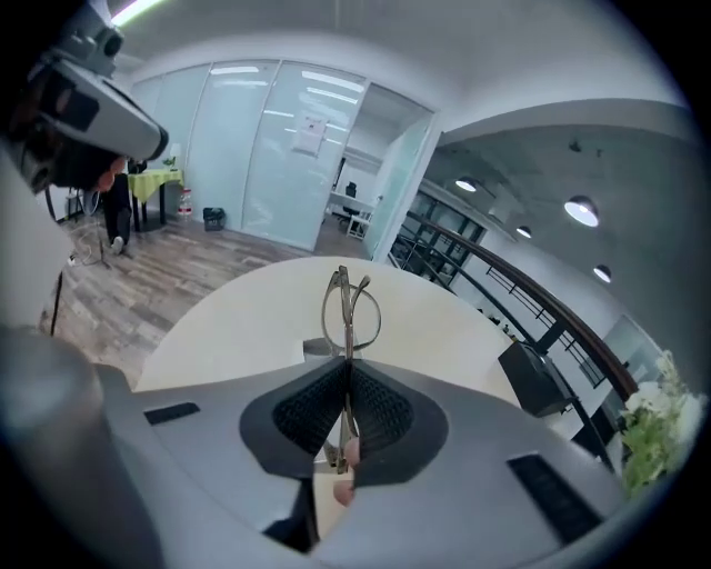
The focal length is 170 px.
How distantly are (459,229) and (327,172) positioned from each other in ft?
18.847

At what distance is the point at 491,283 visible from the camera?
203.75 inches

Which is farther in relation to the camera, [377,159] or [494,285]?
[494,285]

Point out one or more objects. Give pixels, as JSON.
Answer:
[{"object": "glasses", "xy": [349, 311]}]

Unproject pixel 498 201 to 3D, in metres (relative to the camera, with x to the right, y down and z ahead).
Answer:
(3.683, -1.951, 3.238)

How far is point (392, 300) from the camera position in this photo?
46.5 cm

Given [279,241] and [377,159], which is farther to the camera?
[377,159]

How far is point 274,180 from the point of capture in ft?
6.082

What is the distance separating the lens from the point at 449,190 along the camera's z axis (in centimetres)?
408.4

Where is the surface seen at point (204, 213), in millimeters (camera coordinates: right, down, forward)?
(-1998, -885, 1774)

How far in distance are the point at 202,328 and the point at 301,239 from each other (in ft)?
7.245

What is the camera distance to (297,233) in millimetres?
2234

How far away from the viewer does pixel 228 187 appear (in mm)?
1823

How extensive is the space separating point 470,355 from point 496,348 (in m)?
0.155

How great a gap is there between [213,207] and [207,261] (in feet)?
3.656

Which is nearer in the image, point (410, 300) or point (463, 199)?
point (410, 300)

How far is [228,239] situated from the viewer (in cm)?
192.4

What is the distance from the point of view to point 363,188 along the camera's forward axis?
457.7cm
